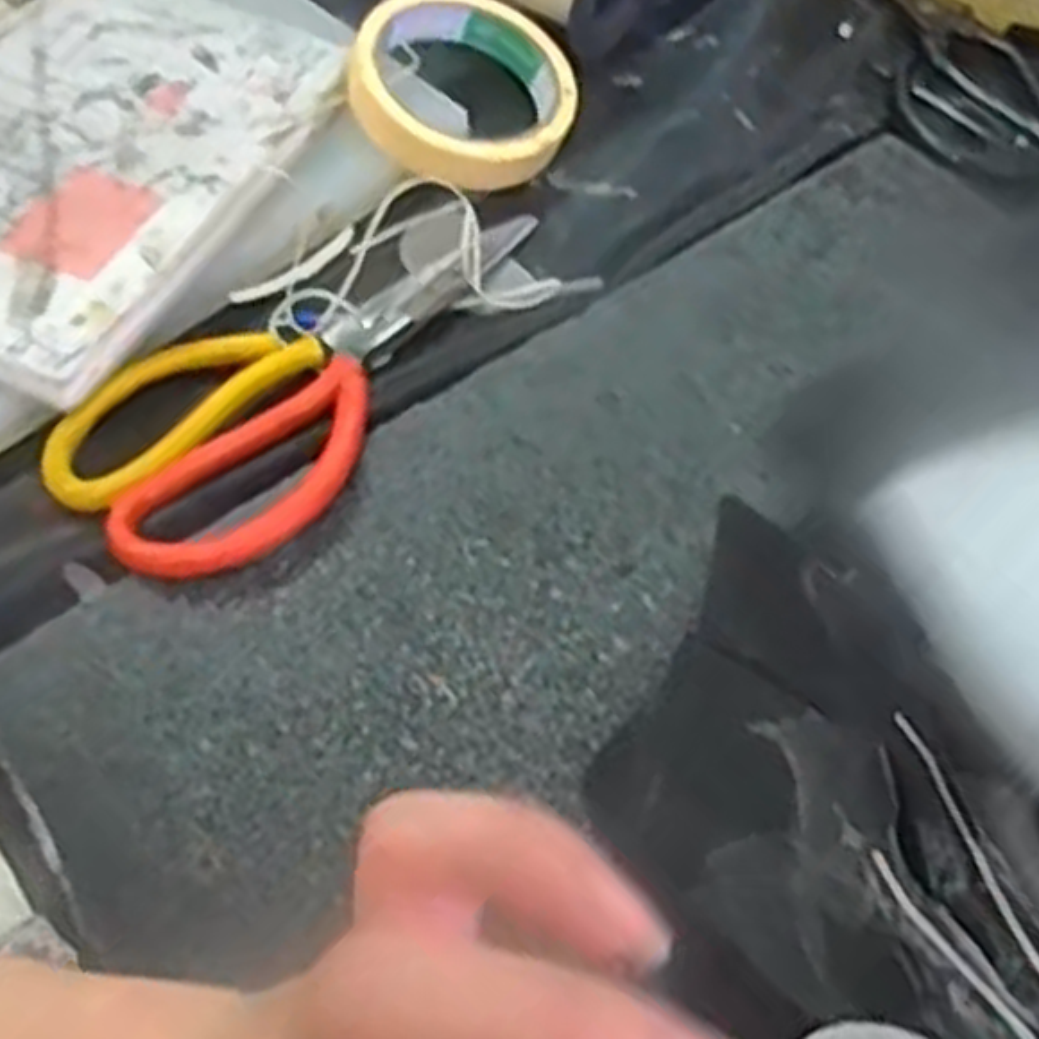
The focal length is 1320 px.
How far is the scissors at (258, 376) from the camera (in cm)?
47.9
